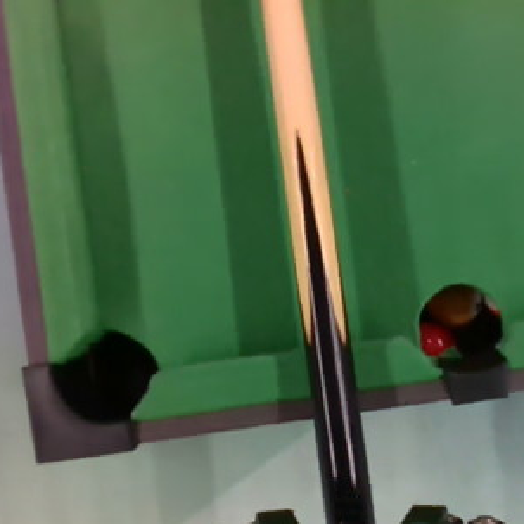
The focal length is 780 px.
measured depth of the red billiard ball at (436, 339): 35.1 cm
